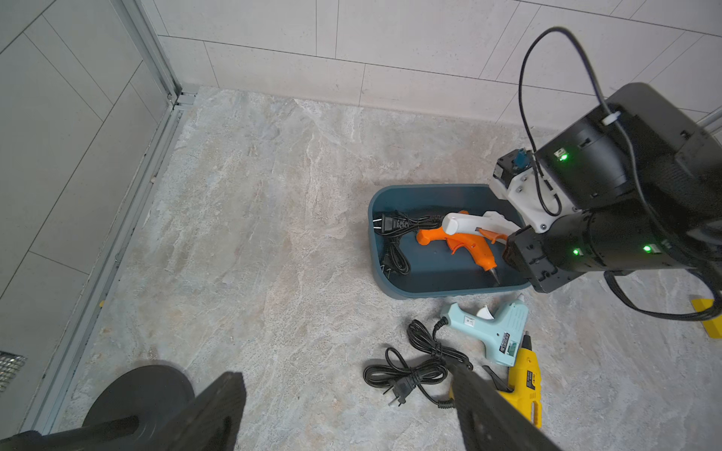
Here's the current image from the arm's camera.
Suppose another picture is butted against this photo's right edge. Is the pale blue glue gun seen at (x=500, y=331) nearer that shared border than the opposite edge? -> yes
Compared with panning left, does panning the camera right carry more or less chance of the orange glue gun seen at (x=475, y=243) blocking the middle of the view? -> more
Panning which way, right or left, would be a mistake if you want the pale blue glue gun seen at (x=500, y=331) centred in the shot? -> left
